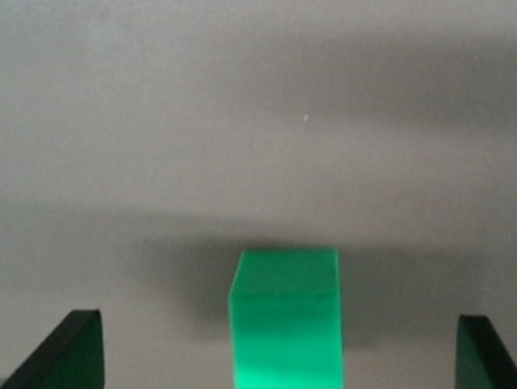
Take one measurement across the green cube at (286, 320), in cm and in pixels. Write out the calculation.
Actual size ≈ 3.2 cm
Edges: (230, 322), (341, 320)
Size in pixels = √((341 − 230)² + (322 − 320)²) = 111 px
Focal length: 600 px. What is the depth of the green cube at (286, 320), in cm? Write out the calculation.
Distance from the camera = focal length × actual size / size in pixels = 600 × 3.2 / 111 = 17.3 cm
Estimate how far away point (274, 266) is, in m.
0.19
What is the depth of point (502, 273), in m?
0.21
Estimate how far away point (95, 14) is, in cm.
19.5
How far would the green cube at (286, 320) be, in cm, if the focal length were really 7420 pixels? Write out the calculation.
Distance from the camera = focal length × actual size / size in pixels = 7420 × 3.2 / 111 = 213.9 cm
